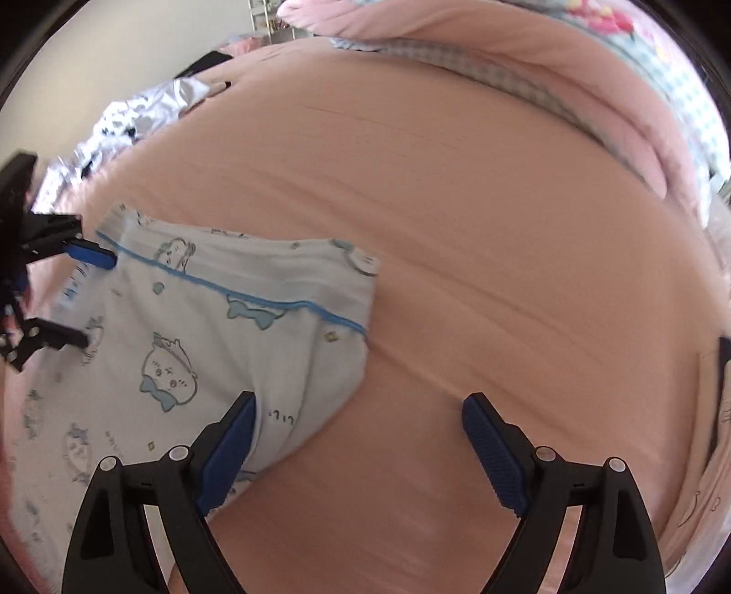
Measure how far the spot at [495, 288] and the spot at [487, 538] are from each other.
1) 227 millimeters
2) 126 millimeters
2

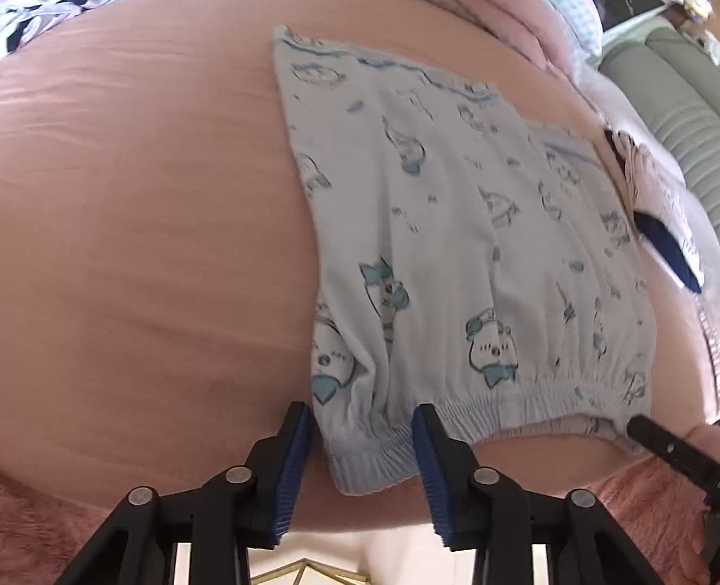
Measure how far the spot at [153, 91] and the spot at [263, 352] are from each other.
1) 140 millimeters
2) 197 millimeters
2

